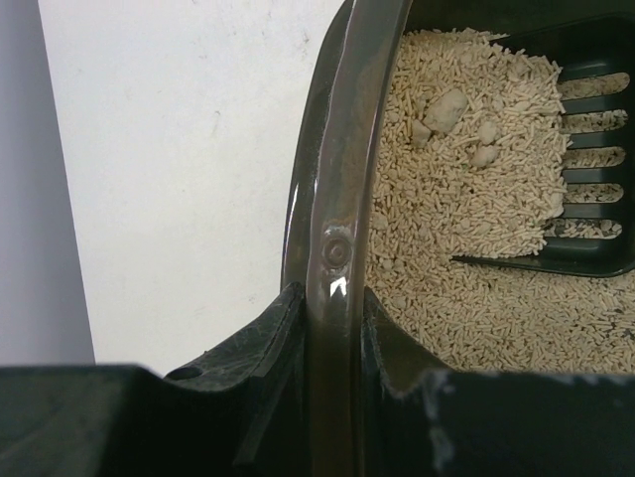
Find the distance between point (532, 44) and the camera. approximately 23 centimeters
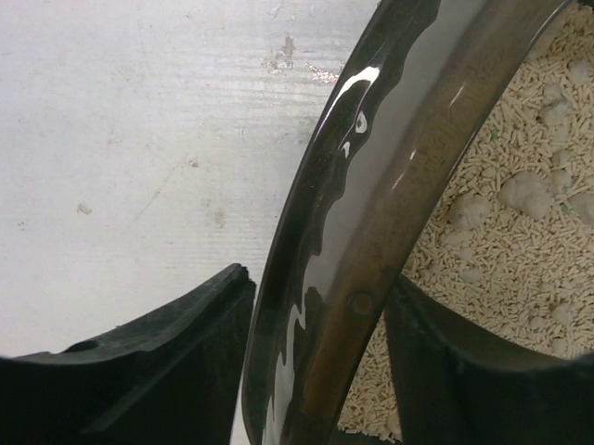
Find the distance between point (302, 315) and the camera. approximately 11 centimeters
